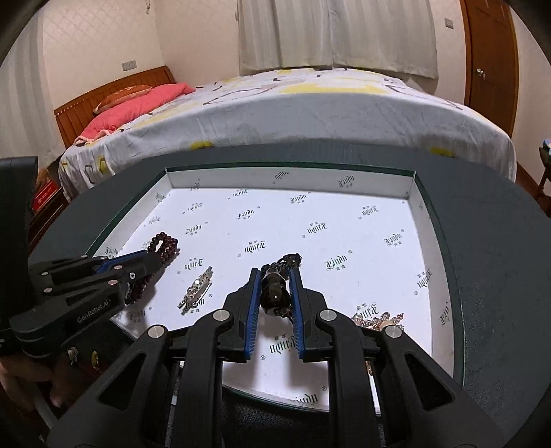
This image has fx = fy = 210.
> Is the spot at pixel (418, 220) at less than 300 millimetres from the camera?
yes
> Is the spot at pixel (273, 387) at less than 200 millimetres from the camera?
yes
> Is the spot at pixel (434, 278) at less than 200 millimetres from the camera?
yes
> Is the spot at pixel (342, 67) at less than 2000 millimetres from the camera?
yes
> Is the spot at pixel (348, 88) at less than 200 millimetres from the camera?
no
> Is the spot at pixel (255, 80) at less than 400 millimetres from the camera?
no
